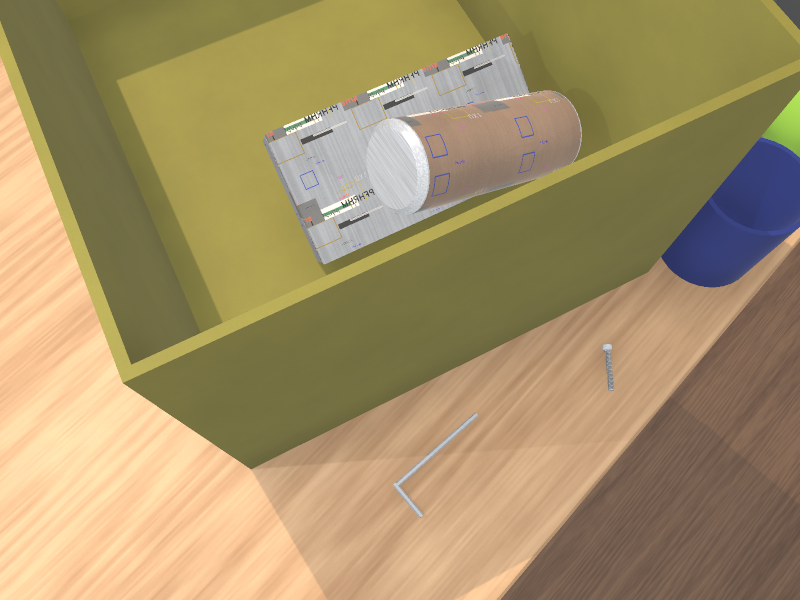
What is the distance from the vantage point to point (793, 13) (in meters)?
1.503

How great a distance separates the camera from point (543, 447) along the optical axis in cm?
44.9

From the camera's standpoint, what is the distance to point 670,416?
1366 mm

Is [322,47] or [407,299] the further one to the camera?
[322,47]

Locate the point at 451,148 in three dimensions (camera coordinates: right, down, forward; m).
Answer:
(0.027, -0.081, 0.374)

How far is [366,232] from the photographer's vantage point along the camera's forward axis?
461 mm

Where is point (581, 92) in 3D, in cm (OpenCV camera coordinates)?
(11.9, -13.6, 46.1)

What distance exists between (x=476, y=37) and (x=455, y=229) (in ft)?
1.170

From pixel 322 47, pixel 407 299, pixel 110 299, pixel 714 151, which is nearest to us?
pixel 110 299

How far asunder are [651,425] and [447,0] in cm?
102.6

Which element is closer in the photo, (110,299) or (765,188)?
(110,299)

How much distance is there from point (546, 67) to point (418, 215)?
14.0 cm

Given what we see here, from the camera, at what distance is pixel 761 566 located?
126.8 cm

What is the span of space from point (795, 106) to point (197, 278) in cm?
42.2

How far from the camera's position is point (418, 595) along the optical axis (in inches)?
16.43

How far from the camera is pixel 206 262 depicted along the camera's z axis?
0.492 meters

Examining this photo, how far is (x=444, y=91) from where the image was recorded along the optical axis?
18.20 inches
